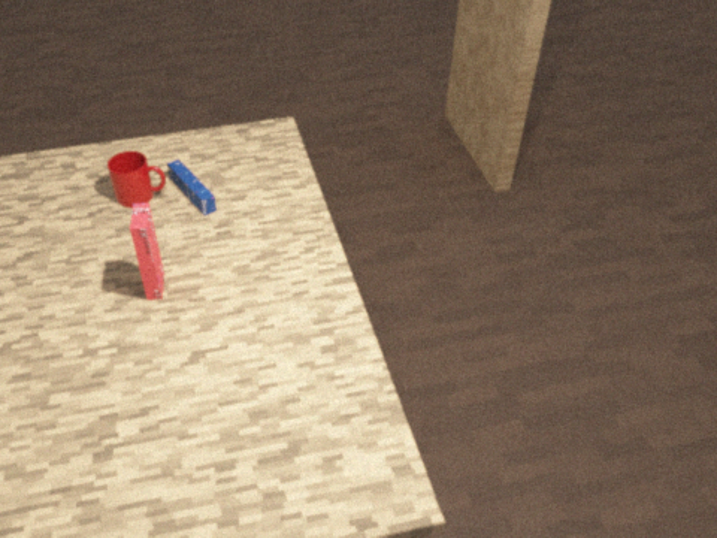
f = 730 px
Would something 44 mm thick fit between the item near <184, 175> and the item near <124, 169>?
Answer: No
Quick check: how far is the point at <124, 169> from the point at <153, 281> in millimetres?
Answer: Approx. 313 mm
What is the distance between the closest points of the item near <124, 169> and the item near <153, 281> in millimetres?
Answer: Approx. 185 mm
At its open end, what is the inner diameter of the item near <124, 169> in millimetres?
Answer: Approx. 66 mm
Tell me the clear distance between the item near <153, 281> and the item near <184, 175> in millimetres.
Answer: Approx. 158 mm
